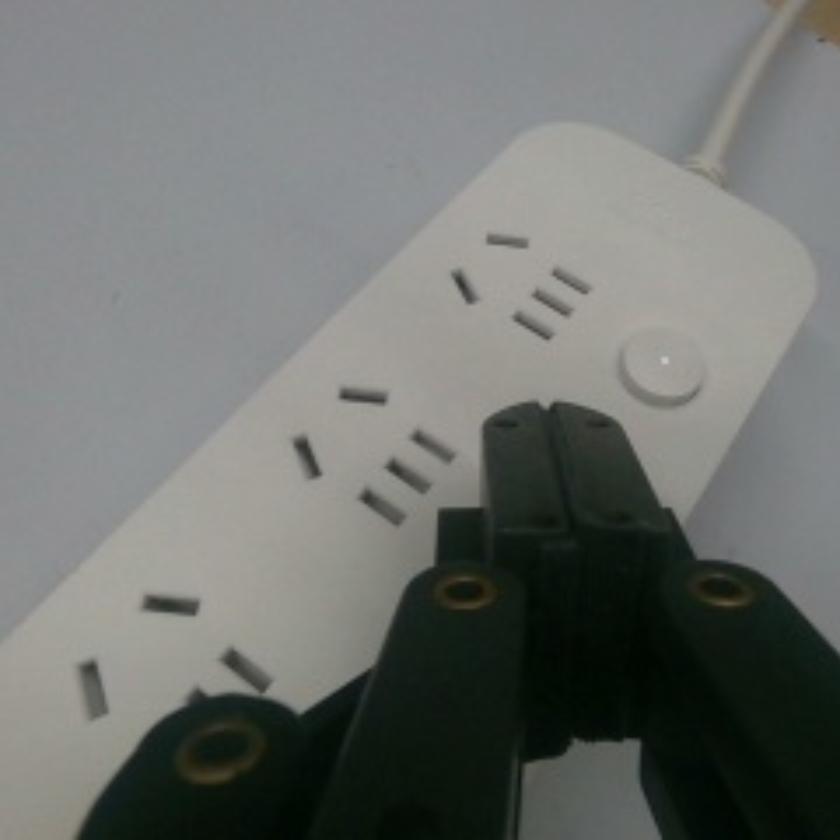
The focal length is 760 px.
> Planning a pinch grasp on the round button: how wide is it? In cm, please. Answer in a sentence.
Edge to edge, the round button spans 1.4 centimetres.
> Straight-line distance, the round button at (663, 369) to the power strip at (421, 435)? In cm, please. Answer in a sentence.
The real-world distance between the round button and the power strip is approximately 4.2 centimetres.
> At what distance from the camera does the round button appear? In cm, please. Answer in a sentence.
The estimated depth of the round button from the camera is 12.8 centimetres.
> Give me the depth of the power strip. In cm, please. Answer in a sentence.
The z-distance from the camera to the power strip is 11.9 centimetres.
